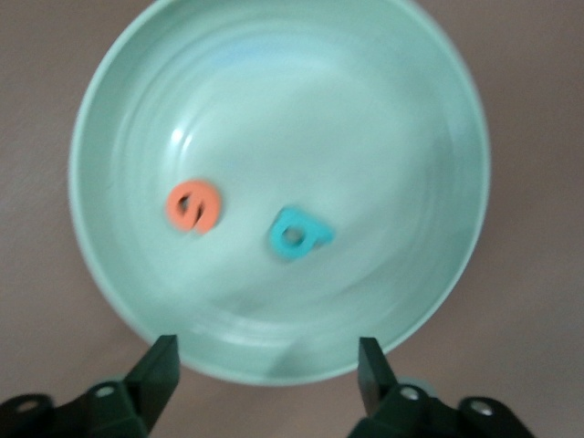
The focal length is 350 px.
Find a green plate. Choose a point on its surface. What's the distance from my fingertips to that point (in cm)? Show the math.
Where the fingertips would meet: at (270, 349), depth: about 16.4 cm
Green plate: at (365, 109), depth: about 18.6 cm
Ahead = object depth - fingertip depth = 18.6 - 16.4 = 2.2 cm
Right of the fingertips: about 4.8 cm
Down from the fingertips: about -11.8 cm
Distance = sqrt(ahead^2 + right^2 + down^2) = sqrt(2.2^2 + 4.8^2 + (-11.8)^2) = 12.9 cm
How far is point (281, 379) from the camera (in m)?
0.19
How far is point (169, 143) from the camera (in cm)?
17.2
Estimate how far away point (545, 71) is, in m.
0.21
